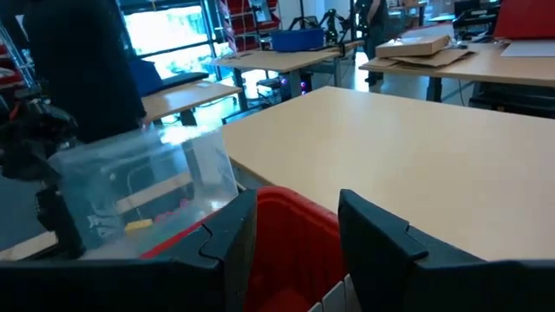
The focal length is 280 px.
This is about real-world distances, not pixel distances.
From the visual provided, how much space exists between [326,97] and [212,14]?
3903 mm

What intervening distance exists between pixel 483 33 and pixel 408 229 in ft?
8.17

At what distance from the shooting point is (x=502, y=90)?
1.86 meters

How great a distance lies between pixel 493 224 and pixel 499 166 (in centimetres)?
20.7

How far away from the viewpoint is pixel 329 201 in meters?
0.62

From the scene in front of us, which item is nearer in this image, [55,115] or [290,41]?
[55,115]

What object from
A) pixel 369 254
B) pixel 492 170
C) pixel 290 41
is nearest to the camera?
pixel 369 254

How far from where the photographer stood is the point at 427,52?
57.40 inches

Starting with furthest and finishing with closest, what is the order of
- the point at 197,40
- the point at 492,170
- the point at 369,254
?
the point at 197,40
the point at 492,170
the point at 369,254

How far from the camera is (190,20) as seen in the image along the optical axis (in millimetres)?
4345

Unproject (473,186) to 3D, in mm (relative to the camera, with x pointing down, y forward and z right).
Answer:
(72, 590, 420)

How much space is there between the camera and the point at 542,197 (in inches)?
20.99

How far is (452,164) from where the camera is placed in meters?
0.67

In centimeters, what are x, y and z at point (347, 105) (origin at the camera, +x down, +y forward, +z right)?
(-19.2, 113.8, 28.9)

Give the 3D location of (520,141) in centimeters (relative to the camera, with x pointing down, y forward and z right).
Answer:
(-2.8, 71.3, 62.8)

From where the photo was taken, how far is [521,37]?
58.59 inches

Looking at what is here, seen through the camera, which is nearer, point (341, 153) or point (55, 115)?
point (55, 115)

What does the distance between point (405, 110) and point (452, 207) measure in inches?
21.12

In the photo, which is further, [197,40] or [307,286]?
[197,40]

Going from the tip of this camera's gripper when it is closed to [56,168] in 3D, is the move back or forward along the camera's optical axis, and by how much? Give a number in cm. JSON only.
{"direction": "forward", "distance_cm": 30.2}

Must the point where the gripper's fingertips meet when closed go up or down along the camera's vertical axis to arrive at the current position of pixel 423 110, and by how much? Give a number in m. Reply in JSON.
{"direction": "up", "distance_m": 0.166}

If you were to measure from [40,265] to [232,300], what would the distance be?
0.04 m

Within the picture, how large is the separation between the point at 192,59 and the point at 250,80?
111.8 centimetres

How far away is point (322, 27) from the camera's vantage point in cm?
303.3

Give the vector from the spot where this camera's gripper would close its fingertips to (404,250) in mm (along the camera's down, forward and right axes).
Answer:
(3, -47, 18)

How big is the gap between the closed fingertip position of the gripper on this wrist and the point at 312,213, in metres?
0.27

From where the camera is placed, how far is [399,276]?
6.3cm
